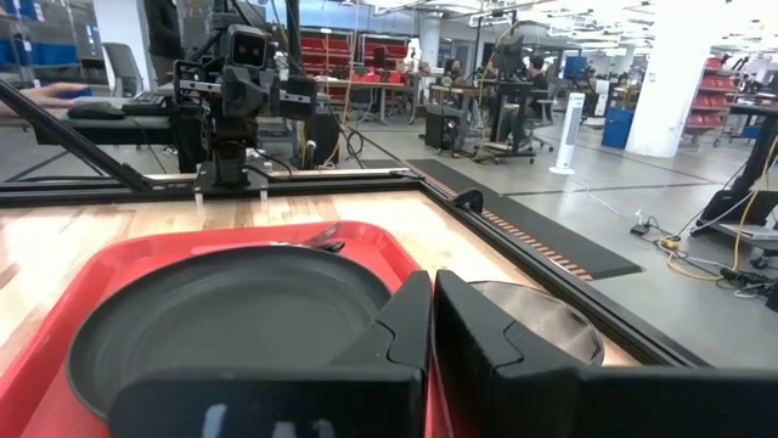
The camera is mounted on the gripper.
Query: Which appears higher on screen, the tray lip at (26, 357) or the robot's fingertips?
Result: the robot's fingertips
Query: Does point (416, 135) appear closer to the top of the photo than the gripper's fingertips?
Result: yes
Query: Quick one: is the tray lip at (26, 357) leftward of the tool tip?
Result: yes
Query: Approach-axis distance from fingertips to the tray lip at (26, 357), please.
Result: 12.8 centimeters
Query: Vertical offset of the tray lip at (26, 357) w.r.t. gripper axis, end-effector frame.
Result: down 13.0 centimeters
